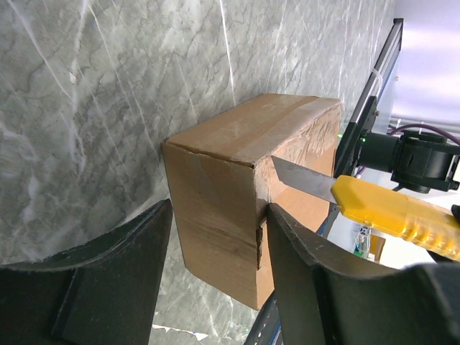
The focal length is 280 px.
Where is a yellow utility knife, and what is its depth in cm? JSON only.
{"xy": [401, 215], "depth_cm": 10.5}
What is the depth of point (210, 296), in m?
0.242
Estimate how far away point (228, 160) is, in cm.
12.7
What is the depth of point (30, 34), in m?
0.096
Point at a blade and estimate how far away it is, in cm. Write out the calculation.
Position in the image: (302, 179)
Opposite edges: (300, 190), (308, 169)
Size in the image = sqrt((308 - 300)^2 + (190 - 169)^2) = 22 px
True size: about 1.0 cm
Distance = focal length * true size / size in the image = 280 * 1.0 / 22 = 12.7 cm
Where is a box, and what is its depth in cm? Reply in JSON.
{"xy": [223, 179], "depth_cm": 13.4}
